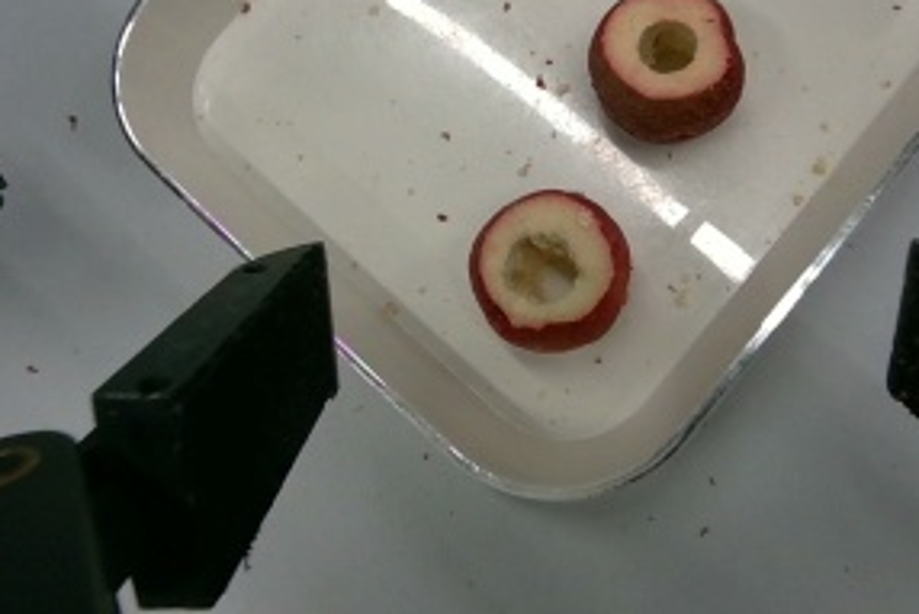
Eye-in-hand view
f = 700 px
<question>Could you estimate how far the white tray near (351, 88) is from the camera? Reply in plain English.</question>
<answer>Depth: 16.2 cm.</answer>
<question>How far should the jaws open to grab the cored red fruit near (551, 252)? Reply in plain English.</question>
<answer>The cored red fruit near (551, 252): about 2.9 cm.</answer>
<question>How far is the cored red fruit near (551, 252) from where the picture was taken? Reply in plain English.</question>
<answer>Roughly 13.1 cm from the viewpoint.</answer>
